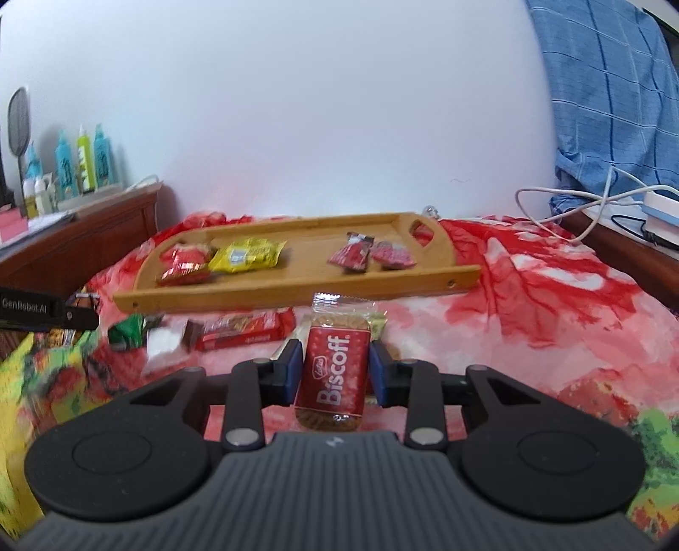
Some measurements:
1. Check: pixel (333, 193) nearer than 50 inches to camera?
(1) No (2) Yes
2
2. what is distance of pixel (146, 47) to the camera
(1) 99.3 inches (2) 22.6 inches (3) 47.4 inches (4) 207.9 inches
2
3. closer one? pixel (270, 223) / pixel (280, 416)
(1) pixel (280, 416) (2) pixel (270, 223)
1
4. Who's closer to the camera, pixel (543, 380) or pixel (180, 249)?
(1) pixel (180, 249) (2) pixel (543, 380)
2
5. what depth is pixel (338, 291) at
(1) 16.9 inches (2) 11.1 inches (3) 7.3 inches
2
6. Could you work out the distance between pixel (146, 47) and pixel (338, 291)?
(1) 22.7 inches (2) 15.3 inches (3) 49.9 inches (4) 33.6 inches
4
